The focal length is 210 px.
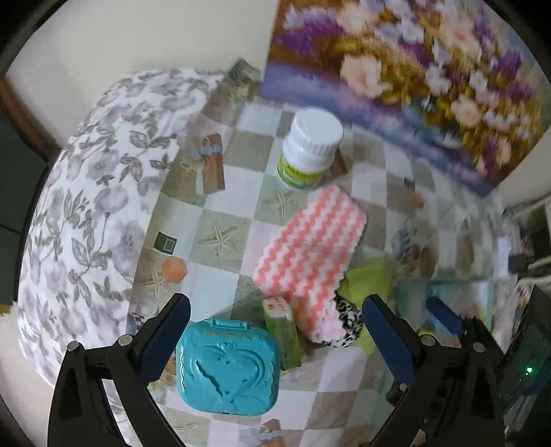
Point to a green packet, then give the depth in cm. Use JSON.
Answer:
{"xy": [281, 330], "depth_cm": 17.1}

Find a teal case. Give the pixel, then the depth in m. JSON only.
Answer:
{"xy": [227, 368], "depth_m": 0.131}

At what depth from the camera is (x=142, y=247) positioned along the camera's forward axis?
0.202 metres

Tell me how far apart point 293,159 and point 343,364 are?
0.254m

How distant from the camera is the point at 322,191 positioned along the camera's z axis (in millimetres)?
276

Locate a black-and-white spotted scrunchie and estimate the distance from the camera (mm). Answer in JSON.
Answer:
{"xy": [348, 320], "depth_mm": 198}

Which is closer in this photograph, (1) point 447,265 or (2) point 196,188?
(2) point 196,188

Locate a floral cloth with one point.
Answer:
(86, 206)

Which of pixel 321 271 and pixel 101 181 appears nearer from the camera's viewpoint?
pixel 321 271

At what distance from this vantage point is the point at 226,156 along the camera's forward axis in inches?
10.59

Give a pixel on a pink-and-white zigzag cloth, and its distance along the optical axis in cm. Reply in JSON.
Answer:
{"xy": [310, 254], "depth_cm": 22.0}

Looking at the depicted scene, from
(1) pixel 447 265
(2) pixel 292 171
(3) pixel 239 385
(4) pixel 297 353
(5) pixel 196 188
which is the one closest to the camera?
(3) pixel 239 385

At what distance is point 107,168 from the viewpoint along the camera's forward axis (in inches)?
9.62

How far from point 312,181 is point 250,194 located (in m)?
0.079

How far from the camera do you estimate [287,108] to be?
0.309 metres

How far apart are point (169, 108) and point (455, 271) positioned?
0.585 metres

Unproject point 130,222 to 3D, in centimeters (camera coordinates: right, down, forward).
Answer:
(-19.0, -1.8, 23.2)

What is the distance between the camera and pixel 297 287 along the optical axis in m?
0.208

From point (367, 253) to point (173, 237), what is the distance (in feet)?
0.811

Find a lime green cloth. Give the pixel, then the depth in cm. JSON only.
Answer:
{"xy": [368, 282], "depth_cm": 21.2}

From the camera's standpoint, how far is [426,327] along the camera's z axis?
24.1 cm

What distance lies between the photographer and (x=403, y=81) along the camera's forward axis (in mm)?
216

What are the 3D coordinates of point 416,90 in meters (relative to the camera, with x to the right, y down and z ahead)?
(0.229, -0.234, 0.220)
